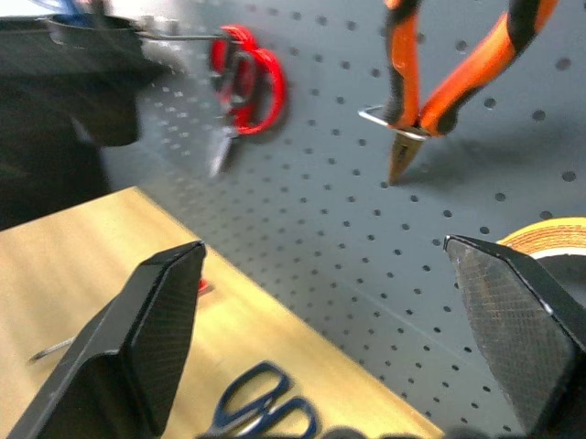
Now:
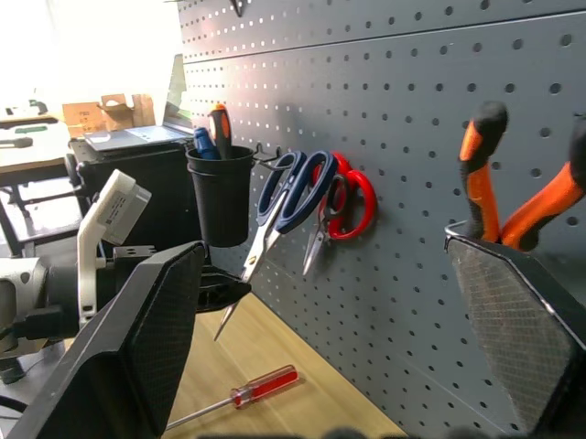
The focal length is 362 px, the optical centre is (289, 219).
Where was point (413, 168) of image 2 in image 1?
[329, 45]
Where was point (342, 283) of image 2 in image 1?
[251, 185]
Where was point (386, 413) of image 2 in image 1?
[295, 312]
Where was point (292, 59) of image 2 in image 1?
out of view
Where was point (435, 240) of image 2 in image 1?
[349, 131]
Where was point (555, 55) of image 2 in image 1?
out of view
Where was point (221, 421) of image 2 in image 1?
hidden
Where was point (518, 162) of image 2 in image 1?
[445, 33]
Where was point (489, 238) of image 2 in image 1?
[407, 118]
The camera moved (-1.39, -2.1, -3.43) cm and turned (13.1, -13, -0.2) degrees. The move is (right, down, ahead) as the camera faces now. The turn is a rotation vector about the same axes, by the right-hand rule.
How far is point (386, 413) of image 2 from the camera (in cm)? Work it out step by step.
Same point in image 1: (295, 312)
Lens distortion: small
Corrected for the turn = (295, 312) rotated by (-13.1, 13, 0.2) degrees = (383, 413)
Disparity in x = 383 - 386 = -3 px, too small to triangulate
Depth by eye ≈ 40.0 cm
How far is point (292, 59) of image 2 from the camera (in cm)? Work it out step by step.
Same point in image 1: out of view, so can't triangulate
Depth by eye ≈ 37.3 cm
